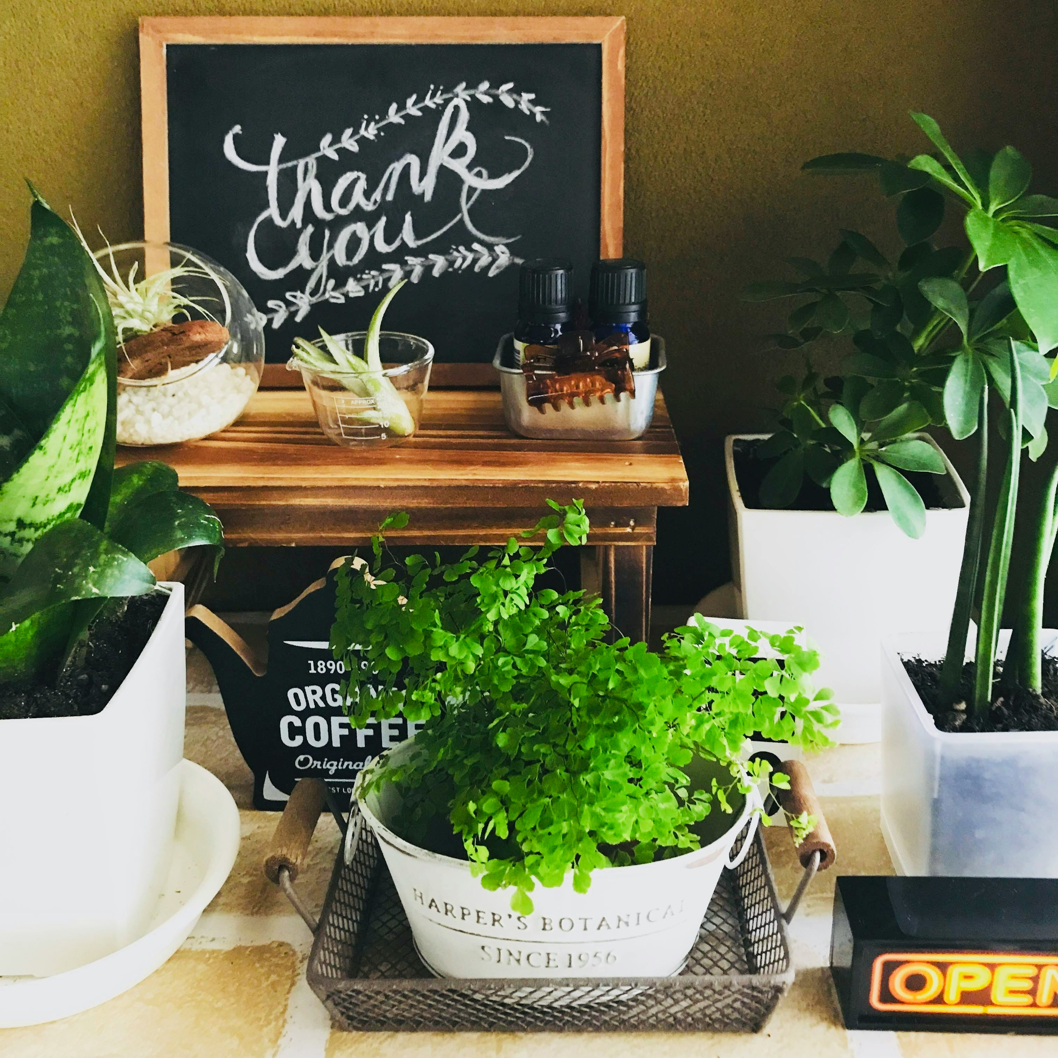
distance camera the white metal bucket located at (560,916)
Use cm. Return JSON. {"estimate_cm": 56.5}
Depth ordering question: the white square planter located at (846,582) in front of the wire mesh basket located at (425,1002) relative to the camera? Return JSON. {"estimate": false}
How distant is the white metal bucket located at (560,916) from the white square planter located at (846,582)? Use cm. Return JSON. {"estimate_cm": 22.8}
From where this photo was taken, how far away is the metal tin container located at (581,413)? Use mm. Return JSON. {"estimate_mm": 733}
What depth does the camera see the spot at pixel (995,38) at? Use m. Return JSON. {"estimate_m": 0.775}
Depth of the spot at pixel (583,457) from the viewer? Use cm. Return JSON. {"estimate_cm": 72.4}
